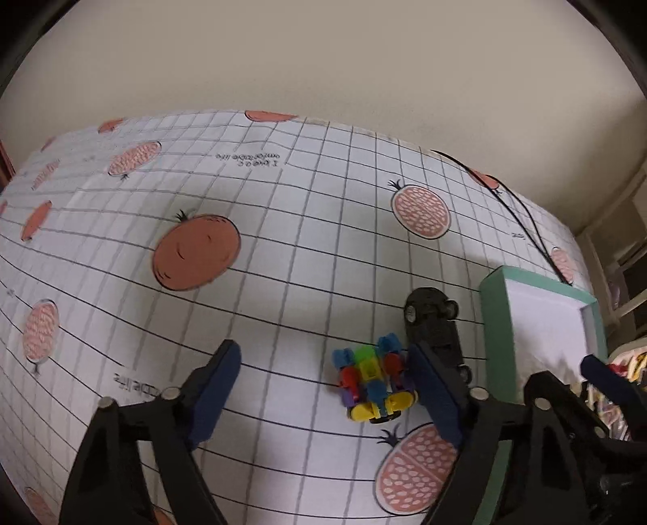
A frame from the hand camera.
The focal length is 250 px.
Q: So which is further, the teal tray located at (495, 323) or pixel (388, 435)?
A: teal tray located at (495, 323)
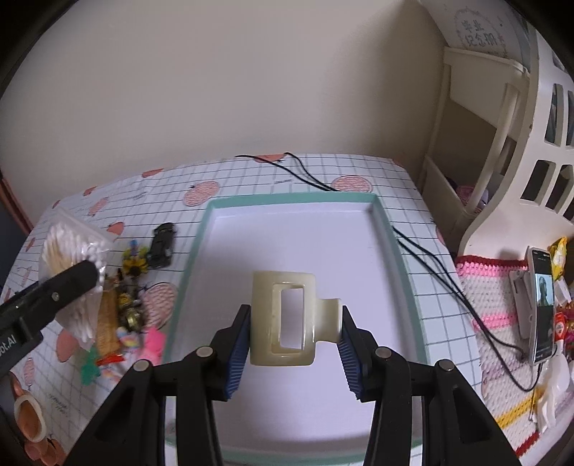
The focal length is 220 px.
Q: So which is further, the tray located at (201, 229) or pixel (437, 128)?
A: pixel (437, 128)
